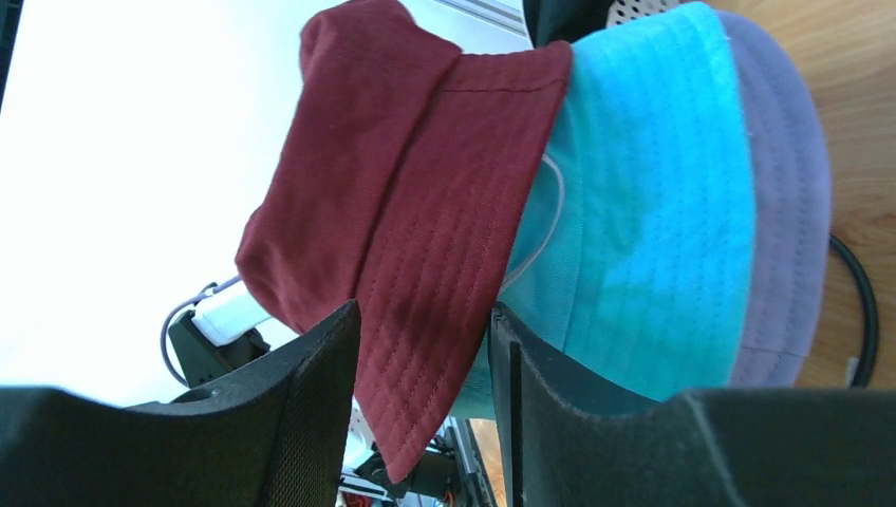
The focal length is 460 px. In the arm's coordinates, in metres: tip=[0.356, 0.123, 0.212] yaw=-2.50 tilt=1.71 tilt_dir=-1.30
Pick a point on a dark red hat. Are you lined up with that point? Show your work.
Dark red hat: pixel (380, 227)
Where the gripper would land if it went straight down: (425, 310)
Error right in the image ~ 0.016 m (as if seen from straight overhead; perspective puts the point's pixel left of the landing spot)
Error up in the image ~ 0.016 m
Image right, in the arm's axes = (cos(yaw), sin(yaw)) = (cos(-2.50), sin(-2.50)) = (-0.801, -0.598)
Image up, in the arm's axes = (-sin(yaw), cos(yaw)) = (0.598, -0.801)
Move = error right * image right + error up * image up = 0.016 * (-0.801, -0.598) + 0.016 * (0.598, -0.801) = (-0.003, -0.022) m
Target = tip + move = (0.356, 0.123) + (-0.003, -0.022) = (0.353, 0.101) m
Length of the move = sqrt((-0.003)**2 + (-0.022)**2) = 0.022 m
Lined up (within 0.02 m)? 0.022 >= 0.02, so no
